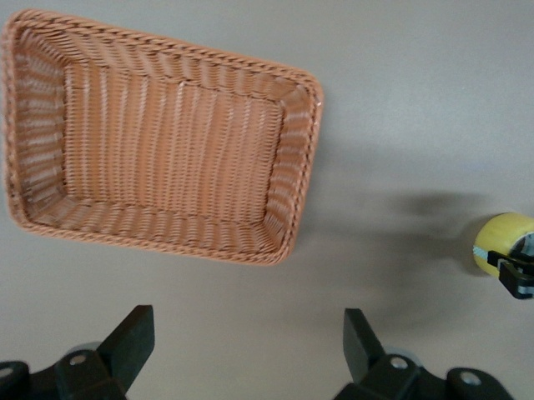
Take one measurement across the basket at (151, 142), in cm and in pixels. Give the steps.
Real span ~ 24.4 cm
Opposite edges: (129, 246), (169, 38)
Apparent span = sqrt((169 - 129)**2 + (246 - 38)**2) = 212 px
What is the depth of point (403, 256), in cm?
51.8
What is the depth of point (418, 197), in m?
0.494
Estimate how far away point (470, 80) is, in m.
0.455
